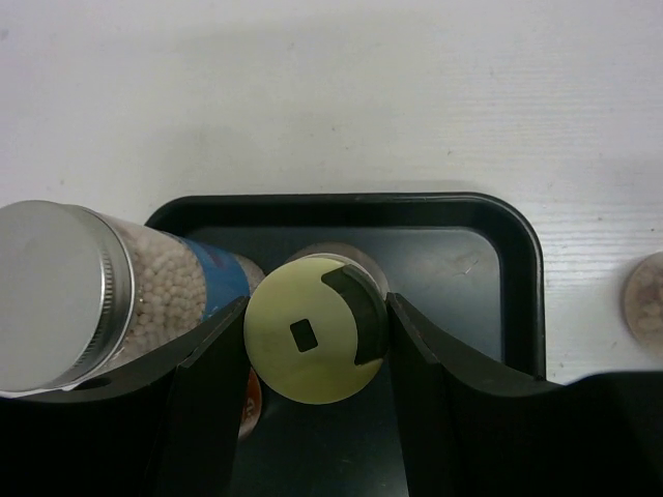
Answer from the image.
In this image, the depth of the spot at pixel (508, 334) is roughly 23.0 cm.
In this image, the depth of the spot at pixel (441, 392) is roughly 7.2 cm.
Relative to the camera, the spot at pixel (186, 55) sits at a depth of 29.5 cm.
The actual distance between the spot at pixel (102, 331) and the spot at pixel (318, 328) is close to 6.3 cm.
